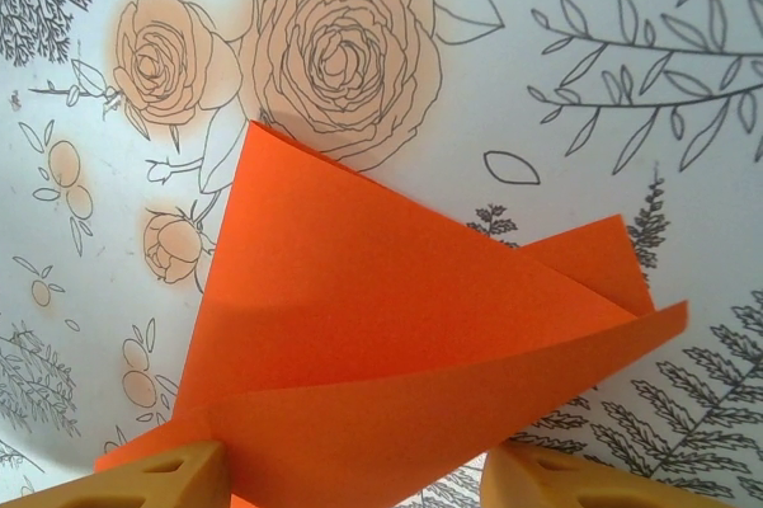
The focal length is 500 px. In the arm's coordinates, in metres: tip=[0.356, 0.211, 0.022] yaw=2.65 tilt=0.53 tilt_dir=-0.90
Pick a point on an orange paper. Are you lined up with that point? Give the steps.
Orange paper: pixel (375, 343)
Going straight down, the gripper lands at: (361, 464)
Gap right in the picture ≈ -0.001 m
Gap up in the picture ≈ 0.022 m
Picture right, in the arm's axes = (cos(yaw), sin(yaw)) = (cos(2.65), sin(2.65)) = (-0.882, 0.472)
Picture up, in the arm's axes = (-sin(yaw), cos(yaw)) = (-0.472, -0.882)
Move = gap right × picture right + gap up × picture up = -0.001 × (-0.882, 0.472) + 0.022 × (-0.472, -0.882) = (-0.010, -0.020) m
Goal = tip + move = (0.356, 0.211) + (-0.010, -0.020) = (0.346, 0.191) m
Length of the move = √((-0.010)² + (-0.020)²) = 0.022 m
Lined up (within 0.02 m)? 0.022 ≥ 0.02, so no
